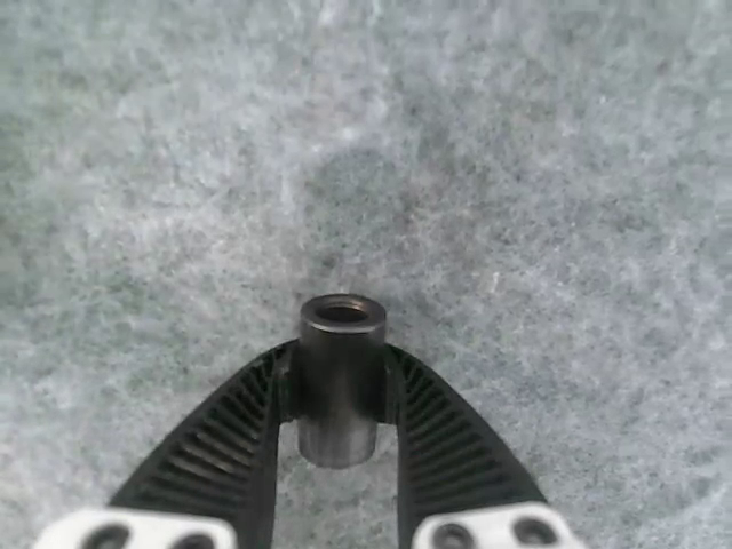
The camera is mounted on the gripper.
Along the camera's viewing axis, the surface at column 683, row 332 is 0.129 m out.
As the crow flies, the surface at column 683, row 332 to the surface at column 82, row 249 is 0.148 m.
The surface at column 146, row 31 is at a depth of 0.111 m.
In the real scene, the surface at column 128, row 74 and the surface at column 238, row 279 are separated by 0.051 m, point to point.
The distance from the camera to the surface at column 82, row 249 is 0.122 m.
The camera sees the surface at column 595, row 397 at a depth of 0.134 m.
